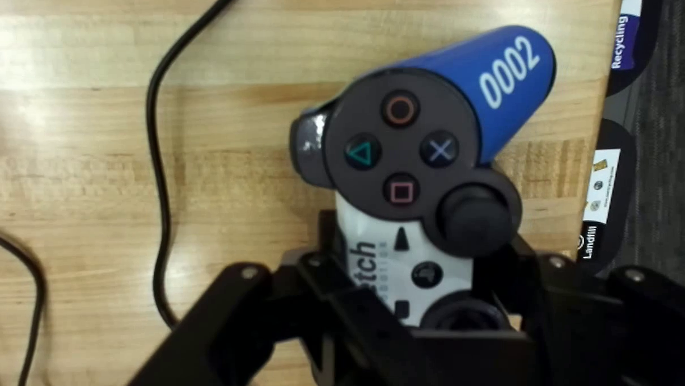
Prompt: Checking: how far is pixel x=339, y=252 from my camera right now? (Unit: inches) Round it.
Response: 5 in

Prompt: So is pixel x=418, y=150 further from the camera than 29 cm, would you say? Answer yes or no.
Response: no

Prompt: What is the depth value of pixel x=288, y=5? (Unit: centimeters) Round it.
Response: 16 cm

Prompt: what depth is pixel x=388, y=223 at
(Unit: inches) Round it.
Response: 5 in

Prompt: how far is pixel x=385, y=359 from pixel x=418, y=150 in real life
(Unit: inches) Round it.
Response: 3 in

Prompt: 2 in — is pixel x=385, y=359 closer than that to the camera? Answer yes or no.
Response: no

